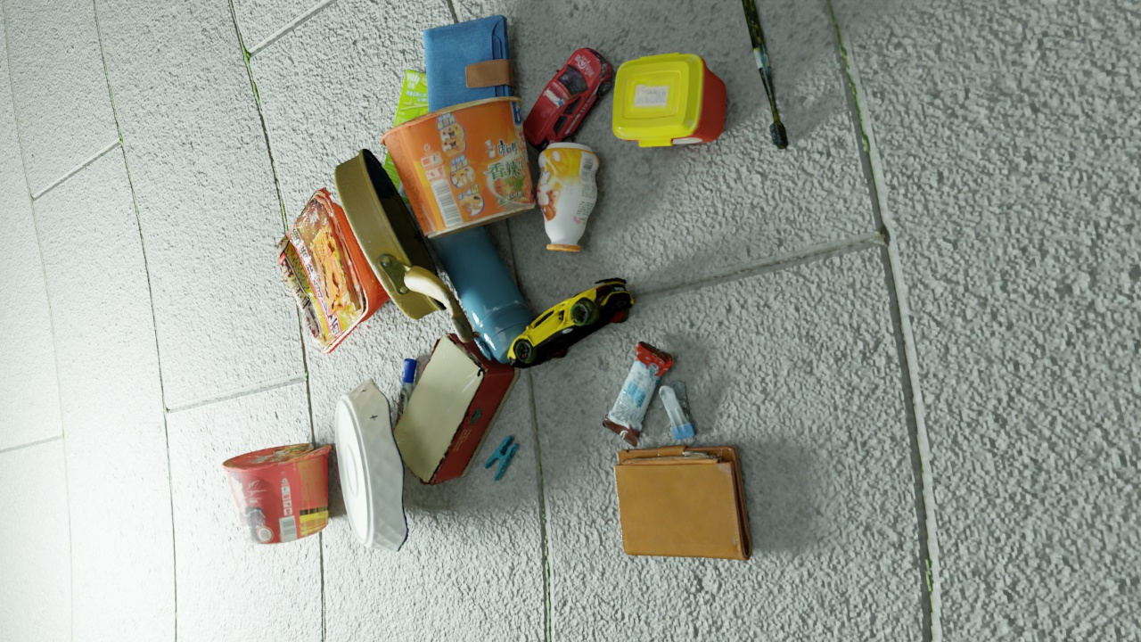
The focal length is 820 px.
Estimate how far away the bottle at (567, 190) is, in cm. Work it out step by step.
Edge pixels: (569, 142), (564, 251)
True size: about 11.2 cm
Size in the image = sqrt((569 - 564)^2 + (251 - 142)^2) = 109 px
Distance = focal length * true size / size in the image = 820 * 11.2 / 109 = 84.3 cm
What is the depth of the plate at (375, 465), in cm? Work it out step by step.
Edge pixels: (368, 380), (387, 550)
True size: about 20.4 cm
Size in the image = sqrt((387 - 368)^2 + (550 - 380)^2) = 171 px
Distance = focal length * true size / size in the image = 820 * 20.4 / 171 = 97.8 cm
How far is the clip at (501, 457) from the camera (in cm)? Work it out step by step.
Edge pixels: (519, 444), (493, 478)
True size: about 4.8 cm
Size in the image = sqrt((519 - 493)^2 + (478 - 444)^2) = 43 px
Distance = focal length * true size / size in the image = 820 * 4.8 / 43 = 91.5 cm
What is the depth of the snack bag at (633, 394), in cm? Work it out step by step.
Edge pixels: (658, 349), (619, 435)
True size: about 9.5 cm
Size in the image = sqrt((658 - 619)^2 + (435 - 349)^2) = 94 px
Distance = focal length * true size / size in the image = 820 * 9.5 / 94 = 82.9 cm
